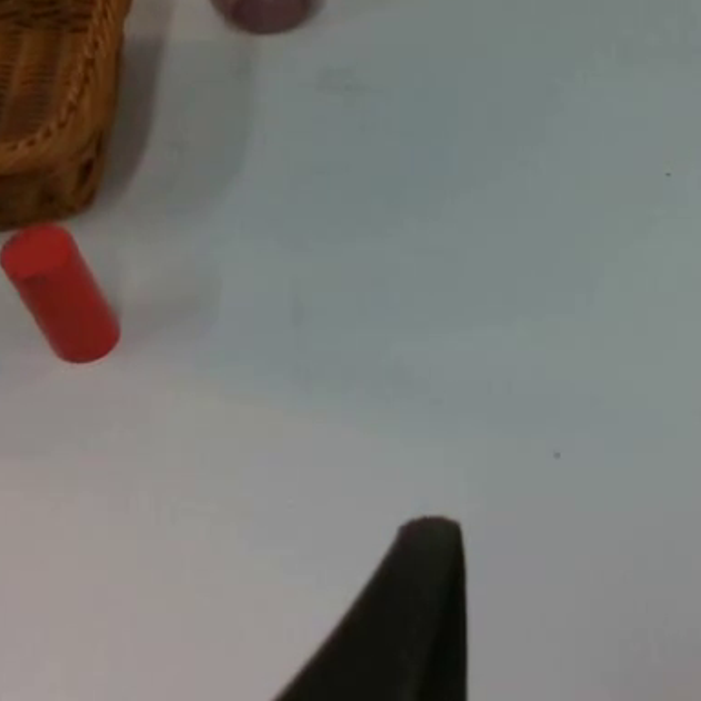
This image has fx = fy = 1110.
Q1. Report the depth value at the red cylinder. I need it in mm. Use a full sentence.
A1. By my estimate, the red cylinder is 424 millimeters from the camera.

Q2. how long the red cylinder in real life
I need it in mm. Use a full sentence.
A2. Judging from the image, the red cylinder is about 61 millimeters long.

